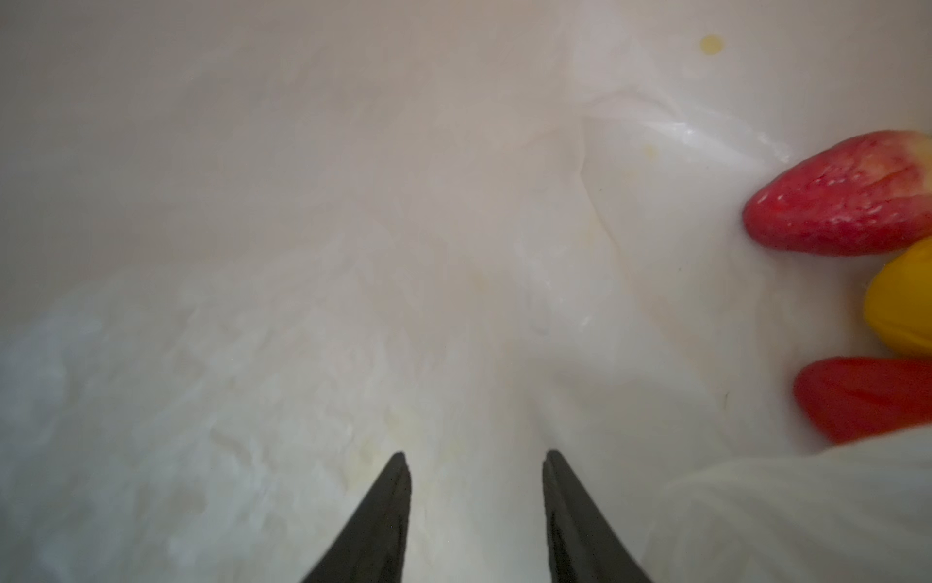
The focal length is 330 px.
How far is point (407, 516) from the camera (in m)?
0.091
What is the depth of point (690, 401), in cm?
16.2
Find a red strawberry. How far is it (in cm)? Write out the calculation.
Position in the image: (849, 203)
Opposite edges: (837, 144), (837, 255)
Apparent span = 255 - 144 = 111 px
Physical span ≈ 4.9 cm
Depth = focal length × physical span / apparent span = 330 × 4.9 / 111 = 14.6 cm
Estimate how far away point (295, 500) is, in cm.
17.4
